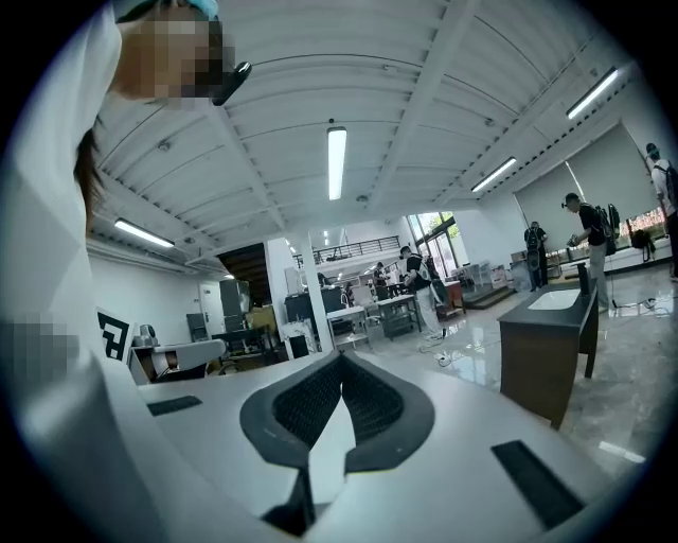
Need the farther of point 355,137 and point 322,158 from the camera. Point 322,158.
Need the farther of point 471,200 and point 444,173 from the camera. Point 471,200.
Need the farther of point 372,185 and point 195,279 from the camera. Point 195,279.
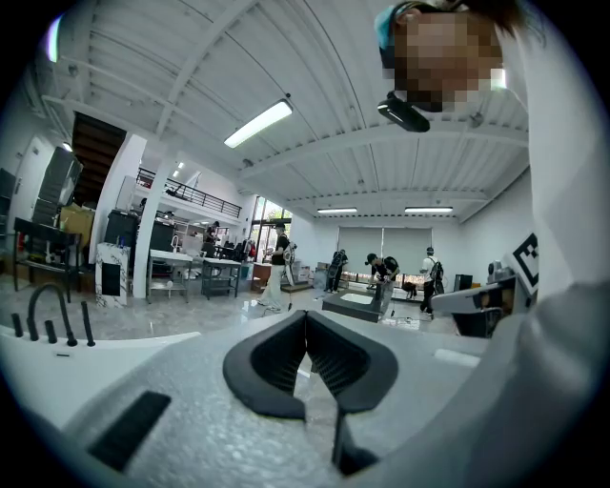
Need the farther of point 418,227 and point 356,160 from the camera. Point 418,227.
Need the farther of point 226,288 and point 415,217 from the camera. Point 415,217.
Need the farther of point 300,122 and point 416,326 from the camera. Point 416,326.
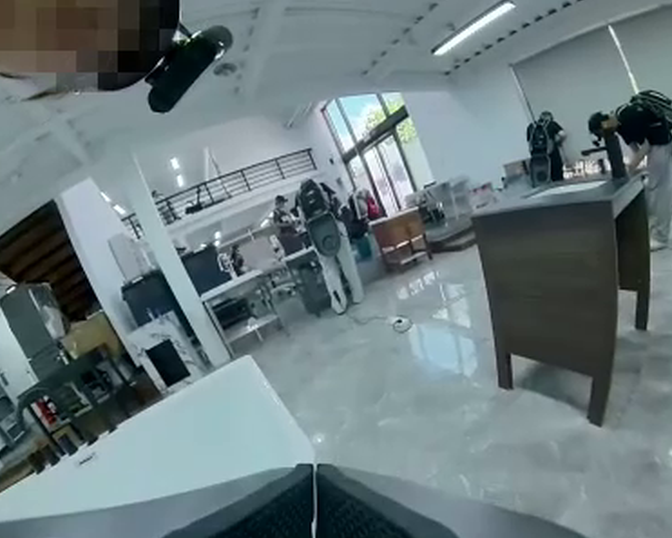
Need the farther of point 227,332 and point 542,296 from the camera. Point 227,332.
Need the farther of point 462,404 and point 471,326 from the camera. Point 471,326.
Need the farther of point 182,109 and point 299,422 from the camera. Point 182,109.
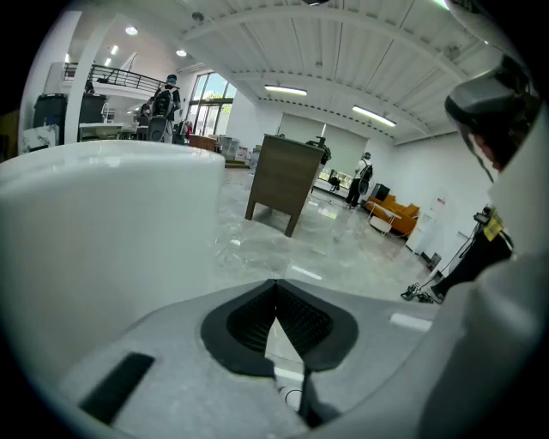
Need the farther of point 268,135 and point 230,262 from the camera. Point 268,135.
Need the farther of point 251,131 and point 337,108 from the camera. Point 251,131.
Need the farther of point 231,201 and point 349,147 from the camera. Point 349,147.
